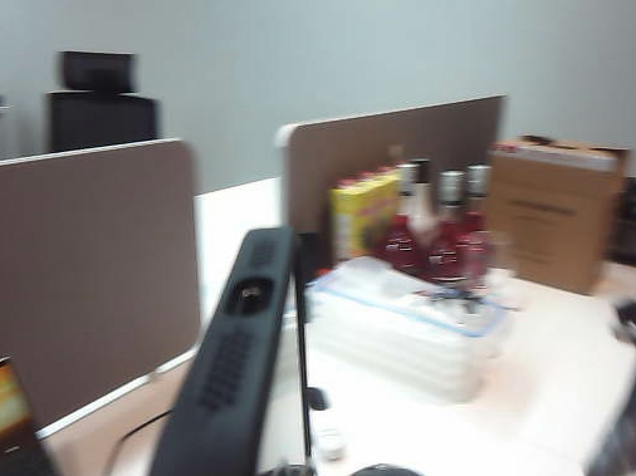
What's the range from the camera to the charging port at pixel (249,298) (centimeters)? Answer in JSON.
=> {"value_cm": 8.7}
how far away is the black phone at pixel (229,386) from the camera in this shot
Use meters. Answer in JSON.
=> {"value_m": 0.070}
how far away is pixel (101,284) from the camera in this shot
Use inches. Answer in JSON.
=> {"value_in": 28.1}
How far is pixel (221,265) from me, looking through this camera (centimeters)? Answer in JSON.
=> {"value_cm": 128.5}
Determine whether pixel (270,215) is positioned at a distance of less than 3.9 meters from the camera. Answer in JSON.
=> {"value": true}
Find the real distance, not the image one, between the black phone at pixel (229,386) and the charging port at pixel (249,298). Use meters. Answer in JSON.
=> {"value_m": 0.019}
